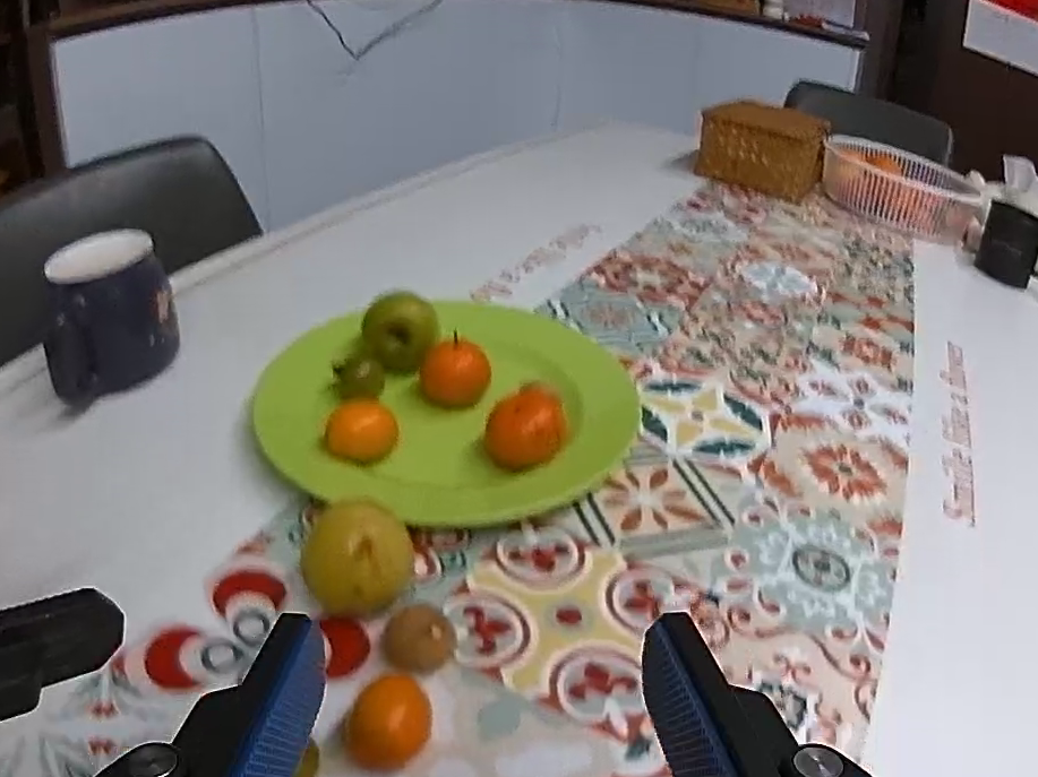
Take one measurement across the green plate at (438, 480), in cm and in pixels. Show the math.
Actual size ≈ 21.7 cm
Edges: (251, 413), (638, 413)
Size in pixels = 638 − 251 = 387 px
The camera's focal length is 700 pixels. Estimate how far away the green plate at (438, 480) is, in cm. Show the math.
Distance = focal length × actual size ÷ size in pixels = 700 × 21.7 ÷ 387 = 39.3 cm
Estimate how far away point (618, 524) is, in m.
0.347
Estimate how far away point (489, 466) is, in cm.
36.9
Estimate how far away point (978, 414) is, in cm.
44.7
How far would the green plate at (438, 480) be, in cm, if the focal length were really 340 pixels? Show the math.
Distance = focal length × actual size ÷ size in pixels = 340 × 21.7 ÷ 387 = 19.1 cm
